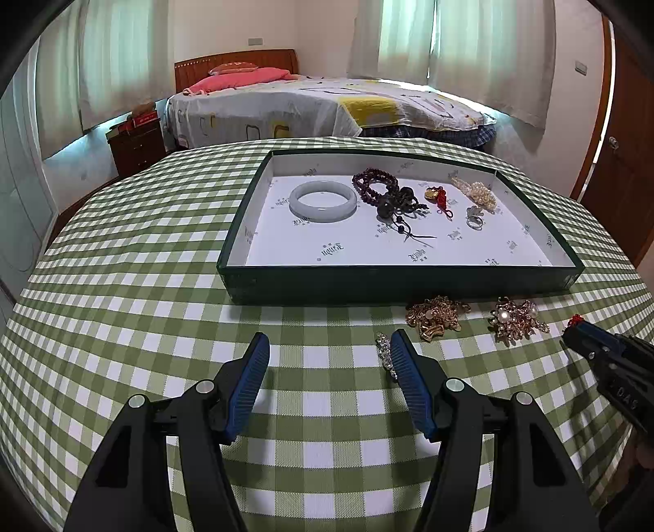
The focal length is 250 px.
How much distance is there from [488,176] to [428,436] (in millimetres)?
374

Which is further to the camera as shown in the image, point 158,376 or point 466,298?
point 466,298

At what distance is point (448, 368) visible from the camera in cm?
13.5

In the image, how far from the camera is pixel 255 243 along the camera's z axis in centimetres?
20.6

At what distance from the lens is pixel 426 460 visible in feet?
0.32

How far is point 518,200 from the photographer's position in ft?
0.84

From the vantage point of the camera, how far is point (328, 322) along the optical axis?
158mm

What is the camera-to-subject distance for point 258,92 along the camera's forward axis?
0.65 meters

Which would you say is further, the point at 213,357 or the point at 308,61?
the point at 308,61

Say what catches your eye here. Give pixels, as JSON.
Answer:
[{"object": "slim crystal pin", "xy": [384, 356]}]

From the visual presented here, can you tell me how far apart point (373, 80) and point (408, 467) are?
7.460 feet

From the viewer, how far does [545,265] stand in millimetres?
204

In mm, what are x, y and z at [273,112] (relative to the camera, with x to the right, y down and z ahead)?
(-177, -498, 645)

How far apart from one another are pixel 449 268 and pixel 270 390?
0.13 metres

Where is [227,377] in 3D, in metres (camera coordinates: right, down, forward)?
(-0.038, 0.038, 0.081)

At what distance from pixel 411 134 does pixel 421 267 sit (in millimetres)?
747

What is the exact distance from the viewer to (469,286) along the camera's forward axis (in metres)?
0.16

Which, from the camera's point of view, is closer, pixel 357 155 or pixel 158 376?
pixel 158 376
